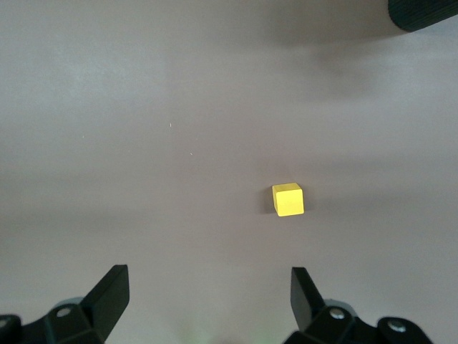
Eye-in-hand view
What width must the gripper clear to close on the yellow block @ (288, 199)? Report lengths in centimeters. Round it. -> Side to side, the width of the yellow block @ (288, 199) is about 6 cm.
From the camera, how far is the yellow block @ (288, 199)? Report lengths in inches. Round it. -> Relative to the camera, the yellow block @ (288, 199) sits at a depth of 20 in.
